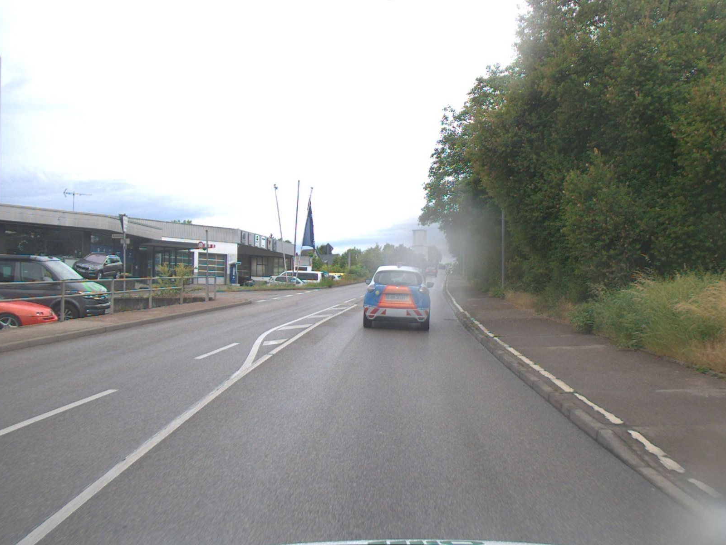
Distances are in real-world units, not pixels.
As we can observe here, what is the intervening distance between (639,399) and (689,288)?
5.00m

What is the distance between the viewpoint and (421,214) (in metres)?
48.7

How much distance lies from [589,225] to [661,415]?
11.5 m

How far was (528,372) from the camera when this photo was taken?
34.4ft

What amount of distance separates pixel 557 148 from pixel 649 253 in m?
5.32

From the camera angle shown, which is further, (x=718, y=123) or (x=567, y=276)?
(x=567, y=276)

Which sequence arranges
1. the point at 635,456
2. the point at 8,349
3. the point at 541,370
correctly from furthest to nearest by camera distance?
the point at 8,349, the point at 541,370, the point at 635,456

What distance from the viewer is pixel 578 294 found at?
20797 millimetres

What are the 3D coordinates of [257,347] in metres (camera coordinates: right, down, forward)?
(-1.95, 1.33, 13.68)

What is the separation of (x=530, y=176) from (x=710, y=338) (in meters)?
11.8

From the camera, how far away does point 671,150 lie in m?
18.8

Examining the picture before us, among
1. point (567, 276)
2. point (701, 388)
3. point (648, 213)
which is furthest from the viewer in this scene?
point (567, 276)

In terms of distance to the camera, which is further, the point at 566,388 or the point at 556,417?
the point at 566,388

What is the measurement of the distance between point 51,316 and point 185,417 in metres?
13.1

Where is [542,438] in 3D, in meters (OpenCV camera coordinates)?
(1.70, 1.49, 6.89)

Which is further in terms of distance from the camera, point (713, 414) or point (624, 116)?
point (624, 116)

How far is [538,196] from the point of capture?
2086cm

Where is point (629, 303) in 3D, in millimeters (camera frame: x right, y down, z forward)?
(5260, 583, 14298)

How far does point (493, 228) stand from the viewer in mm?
41255

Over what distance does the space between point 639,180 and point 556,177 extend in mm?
2536

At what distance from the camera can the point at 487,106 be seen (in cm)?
2235

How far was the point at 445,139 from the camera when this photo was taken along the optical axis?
48.5 meters

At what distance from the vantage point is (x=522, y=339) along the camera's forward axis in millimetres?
14965
